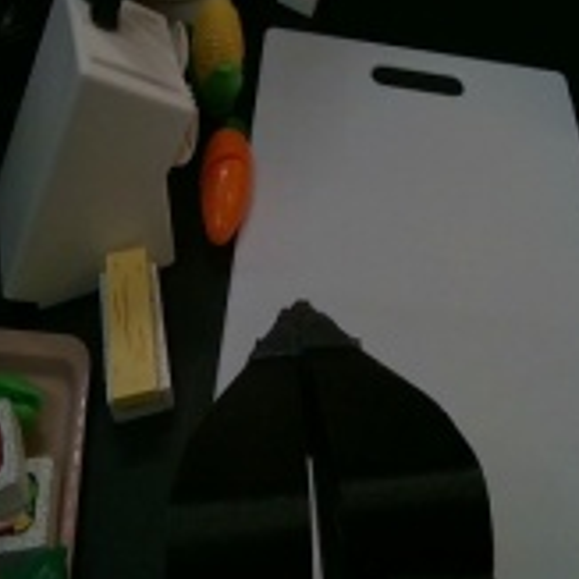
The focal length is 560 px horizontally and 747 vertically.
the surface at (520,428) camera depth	0.362 metres
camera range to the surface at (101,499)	0.332 metres
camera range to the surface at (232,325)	0.380 metres
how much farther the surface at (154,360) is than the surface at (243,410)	0.251 metres
